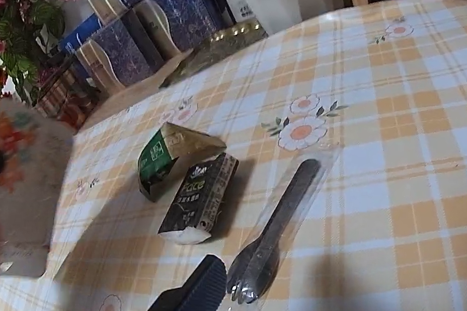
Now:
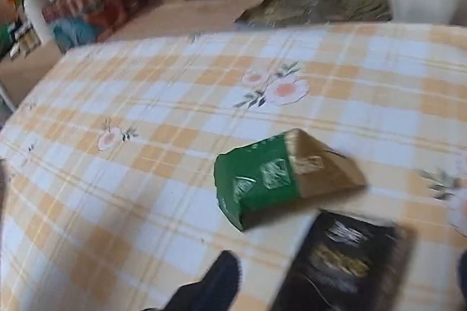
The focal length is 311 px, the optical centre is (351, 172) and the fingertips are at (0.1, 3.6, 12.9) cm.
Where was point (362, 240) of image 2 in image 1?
[206, 170]
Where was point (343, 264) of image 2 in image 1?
[194, 186]
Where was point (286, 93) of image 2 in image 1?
[183, 116]
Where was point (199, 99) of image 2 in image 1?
[133, 143]
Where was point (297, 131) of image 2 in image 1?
[166, 124]
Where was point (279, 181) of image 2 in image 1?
[158, 154]
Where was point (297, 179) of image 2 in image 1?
[168, 149]
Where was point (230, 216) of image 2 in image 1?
[143, 191]
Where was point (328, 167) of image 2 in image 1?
[189, 138]
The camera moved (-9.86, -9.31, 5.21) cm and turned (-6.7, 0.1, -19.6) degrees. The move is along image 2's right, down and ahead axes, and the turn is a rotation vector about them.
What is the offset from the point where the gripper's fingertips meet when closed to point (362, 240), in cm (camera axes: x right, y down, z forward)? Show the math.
Same point in image 1: (206, 170)
Lens distortion: noticeable, but triangulation still works here
Without the rotation = (206, 170) rotated by (6.7, -0.1, 19.6) degrees = (218, 84)
Parallax in y = 84 - 240 = -156 px
Pixels from centre = 84 - 172 = -88 px
Depth = (focal length * move down - pixels from centre * move ahead) / parallax = (311 * (-9.31) - (-88) * 5.21) / (-156) = (-2895.41 - (-458.48)) / (-156) = -2436.93 / (-156) = 15.6 cm
Right of the camera = (x - centre x) * depth / focal length = (362 - 351) * 15.6 / 311 = 0.6 cm
Down from the camera = (y - centre y) * depth / focal length = (240 - 172) * 15.6 / 311 = 3.4 cm
From the fingertips = (right, down, depth) - fingertips = (0.6, 3.4, 15.6) - (0.1, 3.6, 12.9) = (0.5, -0.2, 2.7) cm
Between the fingers? no
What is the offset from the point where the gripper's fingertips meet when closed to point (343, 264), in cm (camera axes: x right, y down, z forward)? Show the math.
Same point in image 1: (194, 186)
Lens distortion: noticeable, but triangulation still works here
Without the rotation = (194, 186) rotated by (6.7, -0.1, 19.6) degrees = (202, 96)
Parallax in y = 96 - 264 = -168 px
Pixels from centre = 96 - 172 = -76 px
Depth = (focal length * move down - pixels from centre * move ahead) / parallax = (311 * (-9.31) - (-76) * 5.21) / (-168) = (-2895.41 - (-395.96)) / (-168) = -2499.45 / (-168) = 14.9 cm
Right of the camera ~ -0.4 cm
Down from the camera ~ 4.6 cm
From the fingertips = (right, down, depth) - fingertips = (-0.4, 4.6, 14.9) - (0.1, 3.6, 12.9) = (-0.5, 1.0, 2.0) cm
Between the fingers? no
